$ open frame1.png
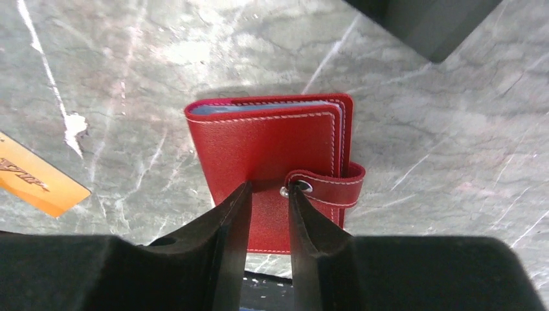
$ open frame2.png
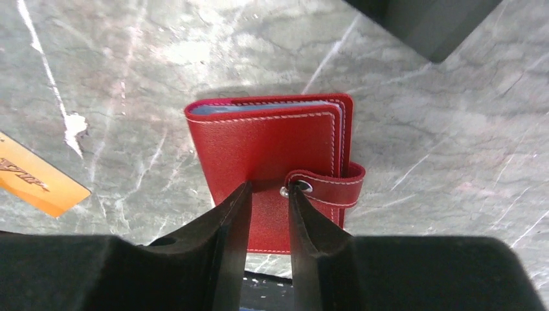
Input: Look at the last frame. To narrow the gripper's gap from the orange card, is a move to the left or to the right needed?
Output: left
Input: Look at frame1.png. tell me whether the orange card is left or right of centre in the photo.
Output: left
